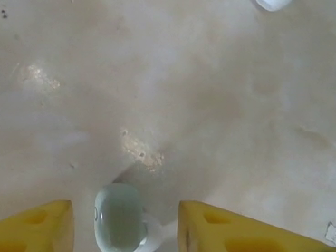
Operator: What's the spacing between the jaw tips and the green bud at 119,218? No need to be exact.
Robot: 1 centimetre
